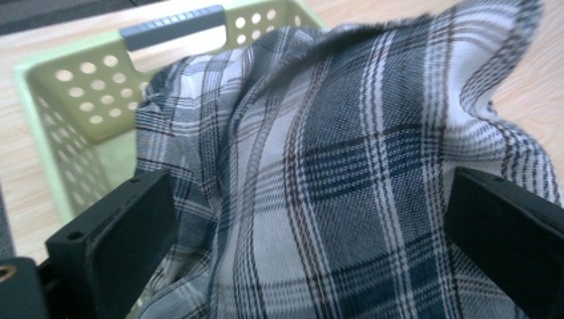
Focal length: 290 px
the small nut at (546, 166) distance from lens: no small nut in view
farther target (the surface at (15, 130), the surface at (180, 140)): the surface at (15, 130)
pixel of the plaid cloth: (346, 174)
